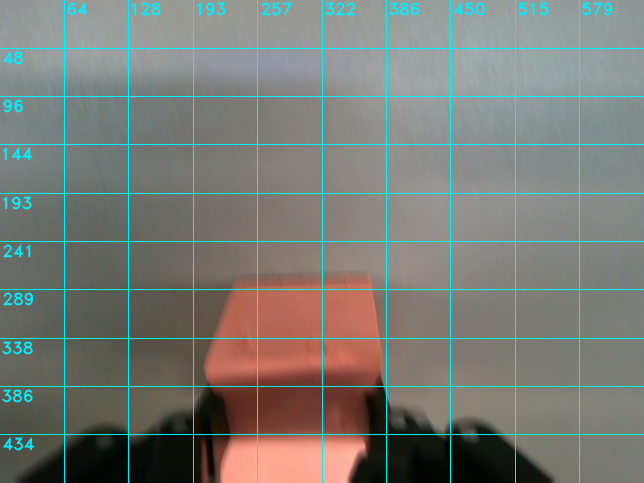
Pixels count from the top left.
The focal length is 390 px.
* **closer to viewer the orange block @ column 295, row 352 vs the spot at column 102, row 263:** the orange block @ column 295, row 352
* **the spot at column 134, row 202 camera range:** 17.1 cm
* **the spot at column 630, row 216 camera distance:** 17.4 cm
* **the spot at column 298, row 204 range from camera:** 17.2 cm
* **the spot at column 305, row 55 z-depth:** 15.1 cm
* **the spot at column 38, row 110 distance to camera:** 15.8 cm
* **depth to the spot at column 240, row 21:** 14.7 cm
